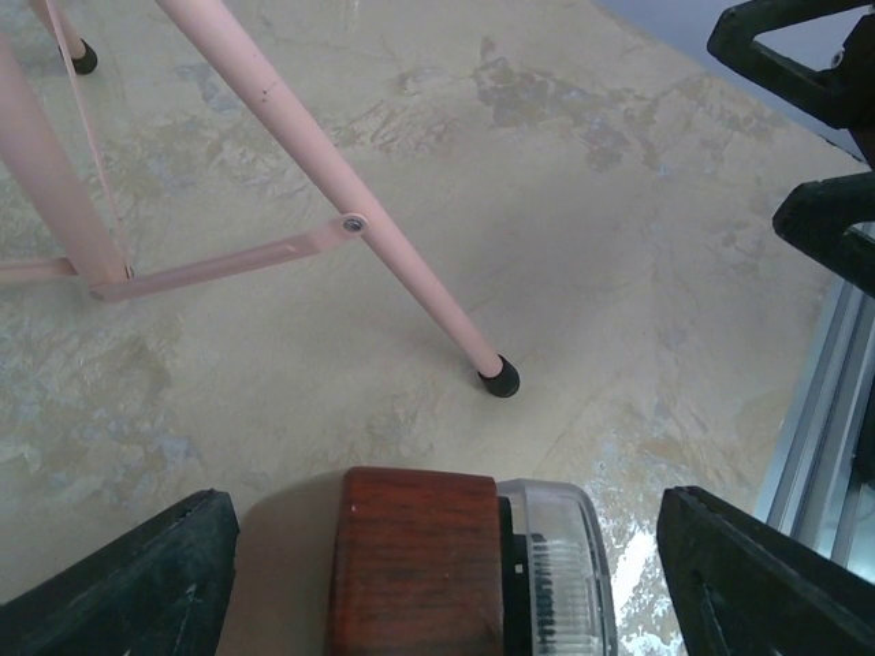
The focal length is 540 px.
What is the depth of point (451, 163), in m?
0.396
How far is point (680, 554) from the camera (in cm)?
8.7
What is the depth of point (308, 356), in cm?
30.0
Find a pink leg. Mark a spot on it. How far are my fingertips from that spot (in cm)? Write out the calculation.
Where the fingertips would meet: at (446, 518), depth ≈ 9.5 cm
Pink leg: at (32, 151), depth ≈ 17.7 cm
Ahead = object depth - fingertip depth = 17.7 - 9.5 = 8.2 cm
Right of the fingertips ≈ -13.8 cm
Down from the fingertips ≈ -9.4 cm
Distance = √(ahead² + right² + down²) = √(8.2² + (-13.8)² + (-9.4)²) = 18.6 cm
